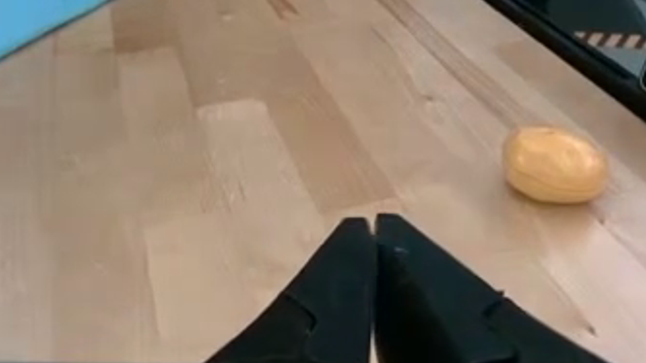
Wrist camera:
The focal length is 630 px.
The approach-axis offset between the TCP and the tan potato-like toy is 21.5 cm.
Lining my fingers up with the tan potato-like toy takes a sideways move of 11.9 cm right.
